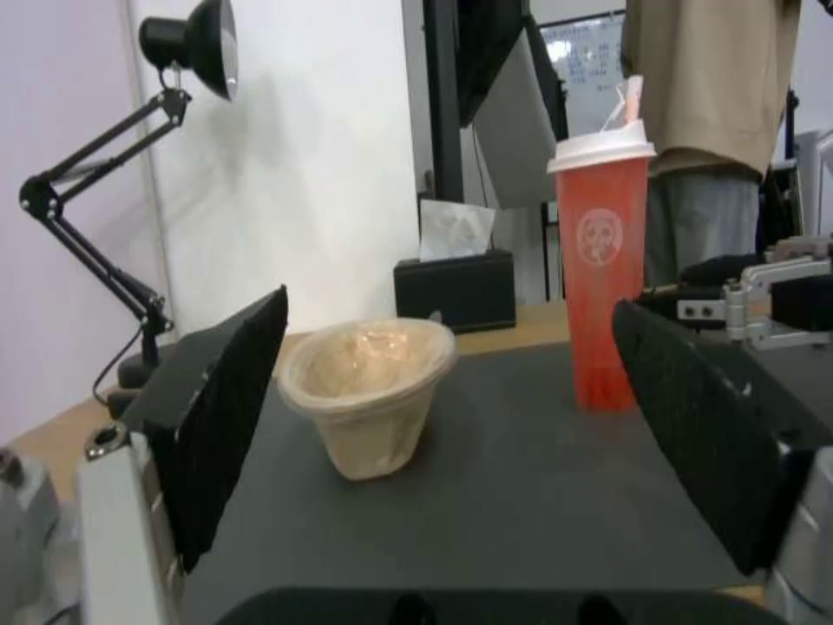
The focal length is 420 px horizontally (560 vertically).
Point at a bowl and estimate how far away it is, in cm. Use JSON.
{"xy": [369, 394], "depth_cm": 28.5}
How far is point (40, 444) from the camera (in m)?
0.48
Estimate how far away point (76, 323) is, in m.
0.84
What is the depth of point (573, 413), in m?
0.39
